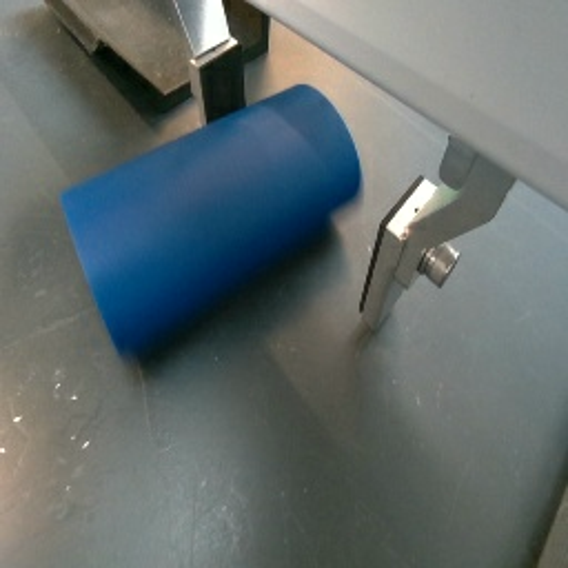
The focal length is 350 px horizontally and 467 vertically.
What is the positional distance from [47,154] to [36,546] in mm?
130

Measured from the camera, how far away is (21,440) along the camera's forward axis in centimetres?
10.9

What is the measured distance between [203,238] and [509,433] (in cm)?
11.6

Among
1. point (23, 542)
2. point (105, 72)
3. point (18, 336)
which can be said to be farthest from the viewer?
point (105, 72)

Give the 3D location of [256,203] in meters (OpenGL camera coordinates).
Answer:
(-0.007, 0.021, -0.119)

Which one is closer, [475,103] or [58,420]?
[475,103]

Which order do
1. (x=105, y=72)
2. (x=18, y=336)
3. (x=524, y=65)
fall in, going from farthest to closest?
1. (x=105, y=72)
2. (x=18, y=336)
3. (x=524, y=65)

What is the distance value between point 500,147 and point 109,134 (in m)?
0.172

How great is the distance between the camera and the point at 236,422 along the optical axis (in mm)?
115

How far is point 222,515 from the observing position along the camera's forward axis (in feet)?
0.337

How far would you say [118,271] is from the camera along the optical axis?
0.103 meters

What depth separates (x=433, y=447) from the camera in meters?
0.116

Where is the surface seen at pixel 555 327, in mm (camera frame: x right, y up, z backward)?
(114, -13, -140)

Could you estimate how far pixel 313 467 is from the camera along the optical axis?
0.363ft

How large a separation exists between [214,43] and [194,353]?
9.6 cm

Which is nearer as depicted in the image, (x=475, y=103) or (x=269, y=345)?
(x=475, y=103)

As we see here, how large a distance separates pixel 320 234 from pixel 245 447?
0.250 feet

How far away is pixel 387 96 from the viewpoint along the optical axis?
20.5 centimetres

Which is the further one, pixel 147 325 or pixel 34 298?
pixel 34 298

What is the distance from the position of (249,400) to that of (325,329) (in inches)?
1.40

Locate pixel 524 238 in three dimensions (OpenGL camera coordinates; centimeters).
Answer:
(11.6, 1.6, -16.1)

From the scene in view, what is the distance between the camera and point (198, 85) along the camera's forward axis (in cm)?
14.8

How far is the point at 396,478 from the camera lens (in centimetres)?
11.1
